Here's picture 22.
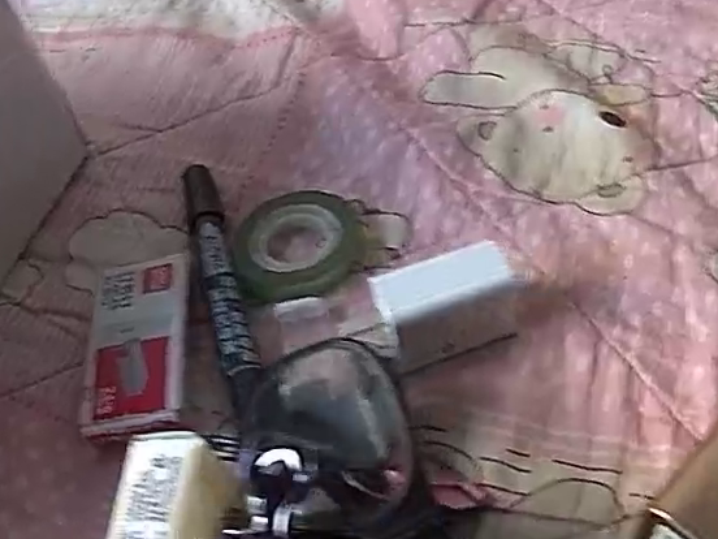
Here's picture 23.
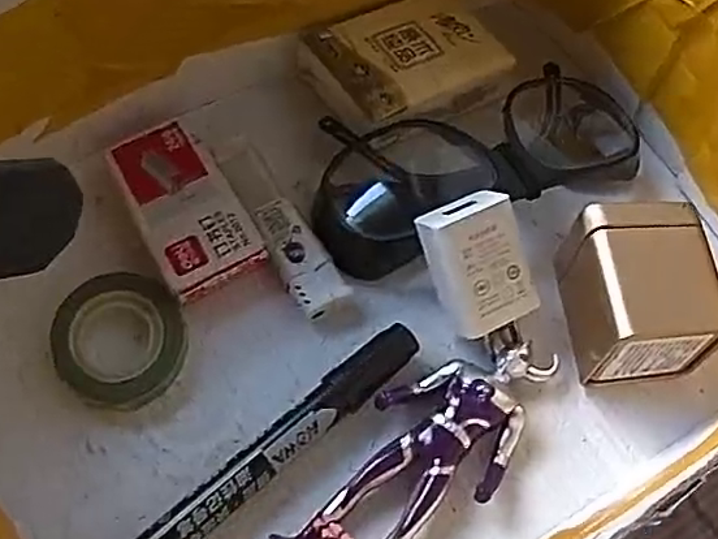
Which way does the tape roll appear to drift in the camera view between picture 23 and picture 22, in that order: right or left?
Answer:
right
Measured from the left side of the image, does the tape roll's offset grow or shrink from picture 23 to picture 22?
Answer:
grow
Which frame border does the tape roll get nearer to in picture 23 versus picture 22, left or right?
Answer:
left
